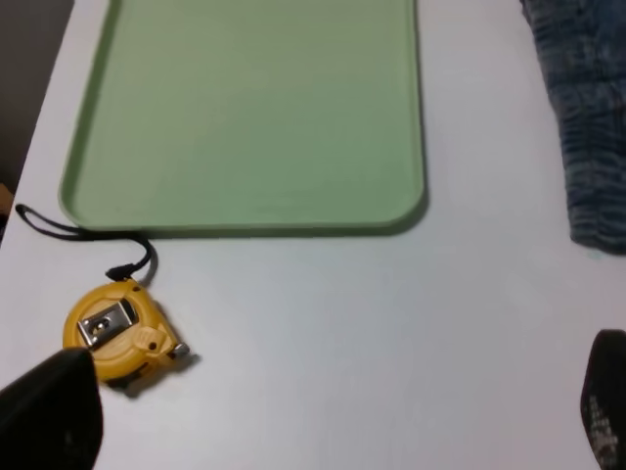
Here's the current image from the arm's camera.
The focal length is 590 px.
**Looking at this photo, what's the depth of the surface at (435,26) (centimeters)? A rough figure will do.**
52

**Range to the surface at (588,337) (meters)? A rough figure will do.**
0.37

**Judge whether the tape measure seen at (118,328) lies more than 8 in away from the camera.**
yes

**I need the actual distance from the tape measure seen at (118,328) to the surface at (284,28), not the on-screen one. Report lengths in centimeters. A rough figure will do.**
30

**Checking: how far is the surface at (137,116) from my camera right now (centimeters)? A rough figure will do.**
48

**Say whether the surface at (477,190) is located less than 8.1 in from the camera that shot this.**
no

